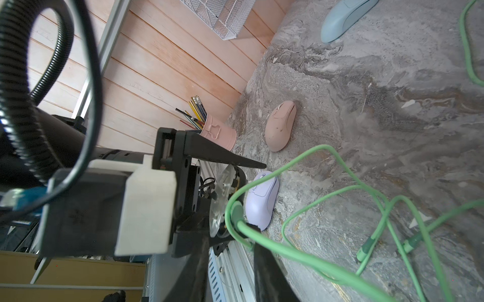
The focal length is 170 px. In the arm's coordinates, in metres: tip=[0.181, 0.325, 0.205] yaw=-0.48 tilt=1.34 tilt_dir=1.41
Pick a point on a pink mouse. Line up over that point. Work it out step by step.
Pink mouse: pixel (280, 126)
Spot straight below the gripper: (375, 276)
Error right in the image ≈ -0.045 m
Error up in the image ≈ 0.237 m
Image right, in the arm's axes = (cos(yaw), sin(yaw)) = (cos(-0.48), sin(-0.48)) = (0.887, -0.462)
Image up, in the arm's axes = (-sin(yaw), cos(yaw)) = (0.462, 0.887)
Move = error right * image right + error up * image up = -0.045 * (0.887, -0.462) + 0.237 * (0.462, 0.887) = (0.070, 0.231) m
Goal = tip + move = (0.181, 0.325) + (0.070, 0.231) = (0.251, 0.556) m
Length of the move = sqrt(0.070^2 + 0.231^2) = 0.241 m
Lined up to begin with (within 0.02 m)? 0.241 >= 0.02, so no
